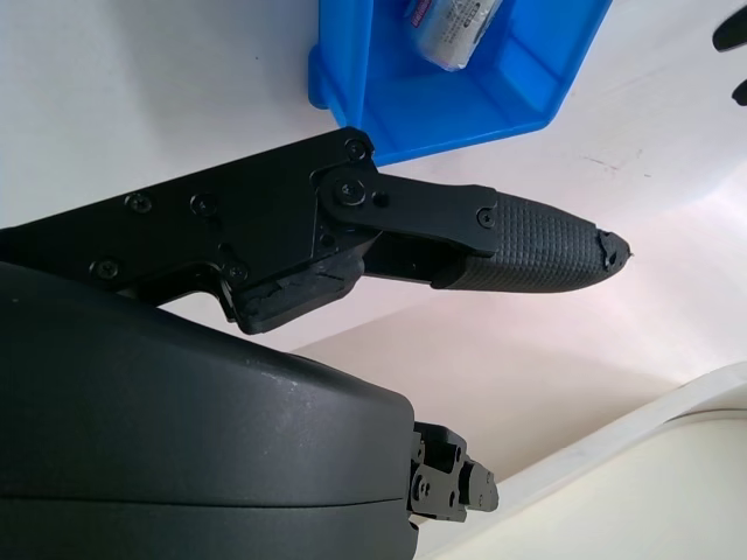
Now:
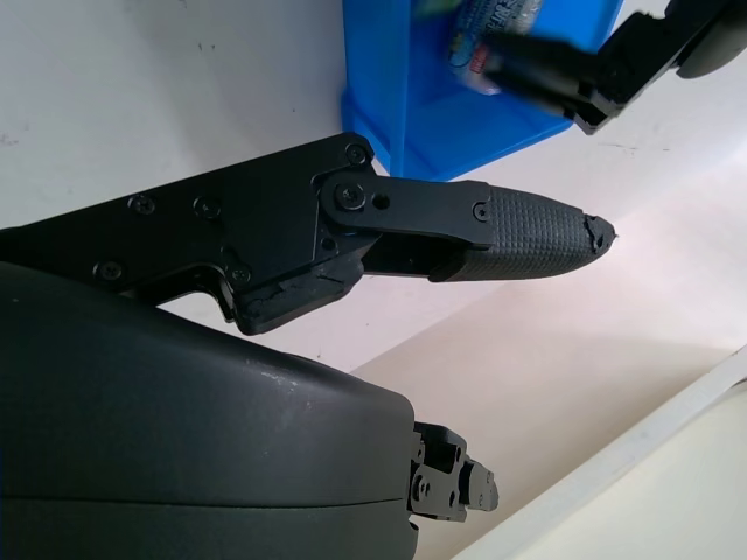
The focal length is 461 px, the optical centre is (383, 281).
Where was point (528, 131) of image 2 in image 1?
[499, 123]
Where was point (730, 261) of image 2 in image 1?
[694, 298]
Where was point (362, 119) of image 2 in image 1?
[328, 80]
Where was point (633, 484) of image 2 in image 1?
[563, 500]
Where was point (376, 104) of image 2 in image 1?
[339, 63]
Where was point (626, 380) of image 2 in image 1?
[575, 399]
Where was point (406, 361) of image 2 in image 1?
[362, 348]
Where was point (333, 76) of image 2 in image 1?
[303, 29]
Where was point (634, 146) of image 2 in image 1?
[616, 166]
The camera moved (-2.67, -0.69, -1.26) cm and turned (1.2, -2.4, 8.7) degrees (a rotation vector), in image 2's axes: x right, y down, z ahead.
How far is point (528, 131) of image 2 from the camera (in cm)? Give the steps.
Same point in image 1: (499, 123)
Lens distortion: small
Corrected for the turn = (499, 123) rotated by (-1.2, 2.4, -8.7) degrees = (494, 115)
Parallax in x = 494 - 528 = -34 px
Pixels from centre = 494 - 383 = 111 px
Depth = (focal length * move right - pixels from centre * move ahead) / parallax = (461 * (-2.67) - 111 * (-1.26)) / (-34) = (-1230.87 - (-139.86)) / (-34) = -1091.01 / (-34) = 32.1 cm
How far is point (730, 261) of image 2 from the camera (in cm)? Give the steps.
Same point in image 1: (694, 298)
Lens distortion: small
Corrected for the turn = (694, 298) rotated by (-1.2, 2.4, -8.7) degrees = (723, 258)
Parallax in x = 723 - 730 = -7 px, too small to triangulate
Depth by eye ~ 97.6 cm
